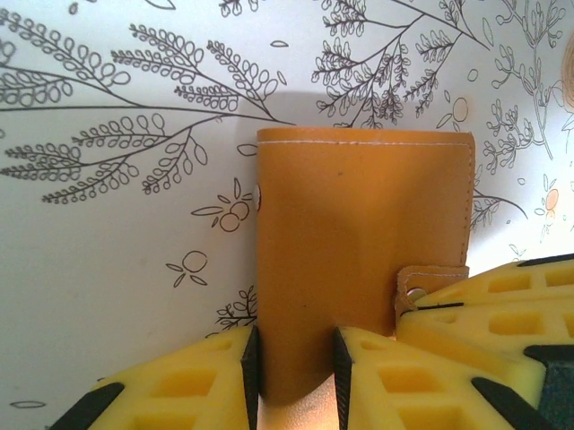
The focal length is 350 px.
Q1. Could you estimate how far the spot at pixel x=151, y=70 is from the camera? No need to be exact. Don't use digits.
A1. Seven centimetres

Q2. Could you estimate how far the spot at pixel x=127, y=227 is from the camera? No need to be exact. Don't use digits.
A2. Eight centimetres

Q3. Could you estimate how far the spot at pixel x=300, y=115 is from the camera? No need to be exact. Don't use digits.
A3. Nine centimetres

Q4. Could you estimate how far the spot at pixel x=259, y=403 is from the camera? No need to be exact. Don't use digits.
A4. Ten centimetres

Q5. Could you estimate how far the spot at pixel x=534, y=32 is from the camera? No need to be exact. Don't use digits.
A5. Fourteen centimetres

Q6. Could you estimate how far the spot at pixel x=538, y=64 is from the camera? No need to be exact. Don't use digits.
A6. Fifteen centimetres

